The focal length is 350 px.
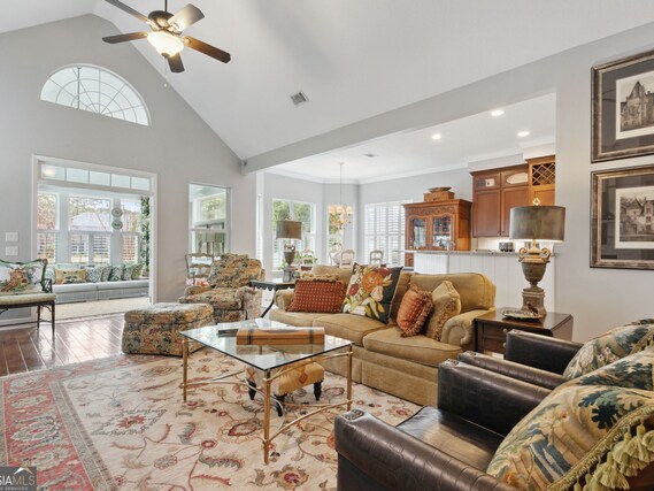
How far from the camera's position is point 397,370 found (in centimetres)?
264

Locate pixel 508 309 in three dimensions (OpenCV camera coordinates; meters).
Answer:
(1.45, 0.51, 2.75)

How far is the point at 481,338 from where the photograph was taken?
97.4 inches

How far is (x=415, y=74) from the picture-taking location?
3.81m

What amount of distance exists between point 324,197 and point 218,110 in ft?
13.5

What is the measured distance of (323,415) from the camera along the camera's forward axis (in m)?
2.36

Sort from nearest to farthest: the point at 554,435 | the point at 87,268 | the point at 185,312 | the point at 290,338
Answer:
the point at 554,435 → the point at 290,338 → the point at 185,312 → the point at 87,268

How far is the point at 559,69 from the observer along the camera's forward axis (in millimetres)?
3058

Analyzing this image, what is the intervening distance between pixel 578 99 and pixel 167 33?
366cm

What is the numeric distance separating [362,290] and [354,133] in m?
2.54

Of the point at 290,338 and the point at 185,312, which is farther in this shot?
the point at 185,312

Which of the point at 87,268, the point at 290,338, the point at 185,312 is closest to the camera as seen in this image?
the point at 290,338

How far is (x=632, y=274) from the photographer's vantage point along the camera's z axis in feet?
8.90

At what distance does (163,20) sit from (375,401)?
365 centimetres

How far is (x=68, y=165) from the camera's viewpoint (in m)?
5.09

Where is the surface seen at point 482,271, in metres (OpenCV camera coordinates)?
(1.94, 0.33, 4.32)

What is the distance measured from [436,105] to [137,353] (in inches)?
166

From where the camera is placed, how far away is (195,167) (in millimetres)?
6314

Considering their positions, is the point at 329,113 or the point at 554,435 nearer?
the point at 554,435

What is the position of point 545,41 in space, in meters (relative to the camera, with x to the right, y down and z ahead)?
(1.90, -1.77, 3.00)

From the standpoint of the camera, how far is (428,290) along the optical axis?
121 inches

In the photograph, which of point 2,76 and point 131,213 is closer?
point 2,76

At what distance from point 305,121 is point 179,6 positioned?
2.06 meters
